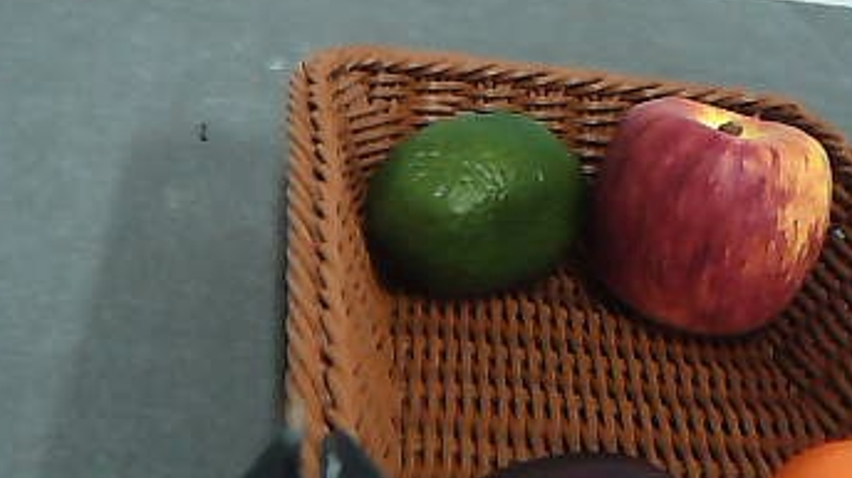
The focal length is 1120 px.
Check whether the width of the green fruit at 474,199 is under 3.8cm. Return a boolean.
False
